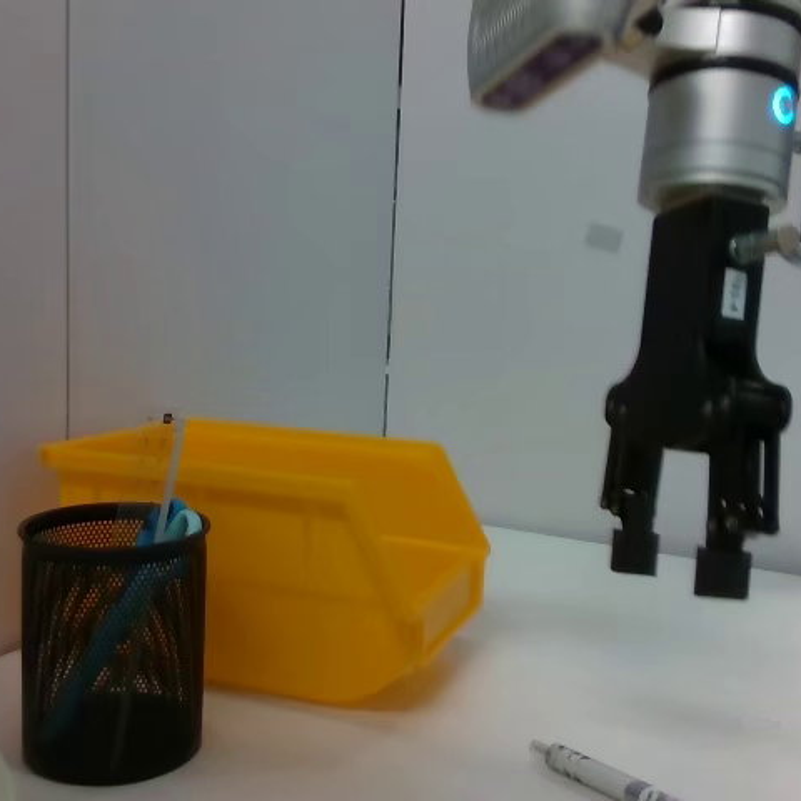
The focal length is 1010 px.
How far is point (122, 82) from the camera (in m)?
0.62
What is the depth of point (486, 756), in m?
0.48
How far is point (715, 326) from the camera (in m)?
0.42
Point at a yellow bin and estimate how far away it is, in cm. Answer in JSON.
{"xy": [319, 551], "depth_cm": 50.3}
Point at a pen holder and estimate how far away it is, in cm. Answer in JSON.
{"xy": [112, 670], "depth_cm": 43.5}
